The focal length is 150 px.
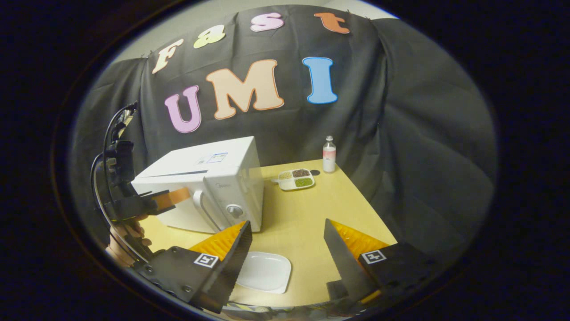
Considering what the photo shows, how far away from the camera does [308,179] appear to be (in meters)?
0.598

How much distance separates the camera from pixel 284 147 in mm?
745

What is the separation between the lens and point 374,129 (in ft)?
2.204

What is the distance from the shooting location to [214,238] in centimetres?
9.5

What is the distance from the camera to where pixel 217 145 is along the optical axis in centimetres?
46.9

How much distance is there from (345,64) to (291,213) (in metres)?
0.829

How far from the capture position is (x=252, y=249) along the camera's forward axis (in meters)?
0.323

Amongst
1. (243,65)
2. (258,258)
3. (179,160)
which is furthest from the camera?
(243,65)

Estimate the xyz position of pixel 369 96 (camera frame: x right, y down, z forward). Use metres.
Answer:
(0.457, -0.413, 0.584)

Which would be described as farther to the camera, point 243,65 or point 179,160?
point 243,65

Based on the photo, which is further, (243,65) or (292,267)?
(243,65)

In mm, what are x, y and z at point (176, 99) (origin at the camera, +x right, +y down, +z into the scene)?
(-637, -429, 558)

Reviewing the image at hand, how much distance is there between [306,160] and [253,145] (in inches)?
14.65

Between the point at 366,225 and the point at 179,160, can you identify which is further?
the point at 179,160

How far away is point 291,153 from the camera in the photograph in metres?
0.762

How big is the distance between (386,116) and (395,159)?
26.9cm

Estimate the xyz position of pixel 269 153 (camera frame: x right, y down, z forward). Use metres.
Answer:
(-0.083, -0.064, 0.758)

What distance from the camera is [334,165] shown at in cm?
62.6

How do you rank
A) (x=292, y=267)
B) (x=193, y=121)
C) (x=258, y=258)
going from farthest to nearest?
(x=193, y=121) > (x=258, y=258) > (x=292, y=267)

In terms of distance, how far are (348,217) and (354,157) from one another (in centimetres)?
49.6

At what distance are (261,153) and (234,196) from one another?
0.477 meters

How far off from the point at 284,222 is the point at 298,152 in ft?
1.484

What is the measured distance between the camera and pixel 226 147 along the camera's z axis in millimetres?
431
